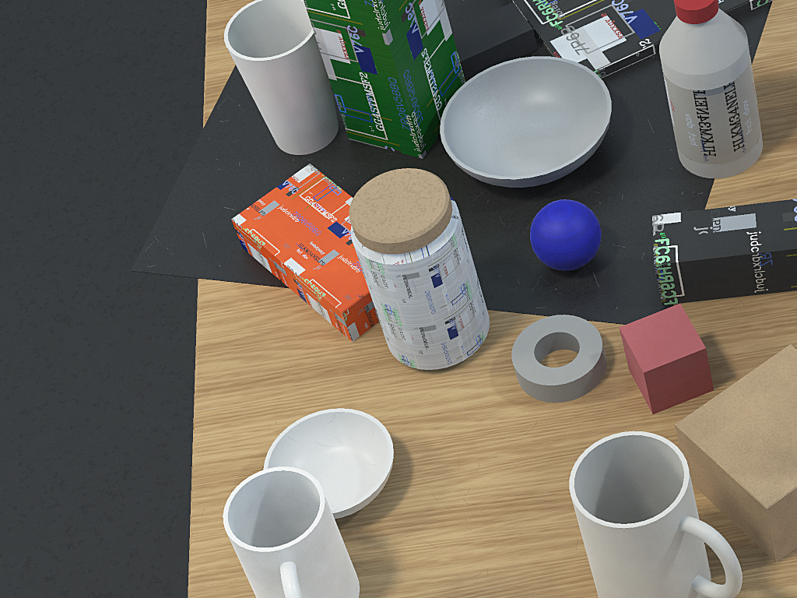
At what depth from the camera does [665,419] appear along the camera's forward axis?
1.61 metres

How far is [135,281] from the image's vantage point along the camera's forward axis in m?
3.09

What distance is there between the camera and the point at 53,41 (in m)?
3.45

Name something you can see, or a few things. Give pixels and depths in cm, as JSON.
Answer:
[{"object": "bottle", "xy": [710, 90], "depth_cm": 168.6}, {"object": "block", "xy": [666, 358], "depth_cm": 159.1}]

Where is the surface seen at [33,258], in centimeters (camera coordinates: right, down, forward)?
(-48.3, -5.3, 316.1)

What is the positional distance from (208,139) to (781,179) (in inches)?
18.18

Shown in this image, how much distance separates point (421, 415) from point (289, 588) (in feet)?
0.73

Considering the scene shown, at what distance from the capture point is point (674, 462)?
57.83 inches

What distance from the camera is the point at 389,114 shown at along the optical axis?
1811 millimetres

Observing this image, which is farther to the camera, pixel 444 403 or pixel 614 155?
pixel 614 155

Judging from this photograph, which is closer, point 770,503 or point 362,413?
point 770,503

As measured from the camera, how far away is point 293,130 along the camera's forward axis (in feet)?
6.04

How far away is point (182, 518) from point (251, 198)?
40.66 inches

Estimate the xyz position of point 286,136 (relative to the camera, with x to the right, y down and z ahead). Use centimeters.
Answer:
(-8.7, -12.6, 185.0)

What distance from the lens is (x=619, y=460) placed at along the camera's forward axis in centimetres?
148.9

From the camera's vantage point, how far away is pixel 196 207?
185.2 cm

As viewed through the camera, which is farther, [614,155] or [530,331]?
[614,155]

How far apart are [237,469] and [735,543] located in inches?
14.05
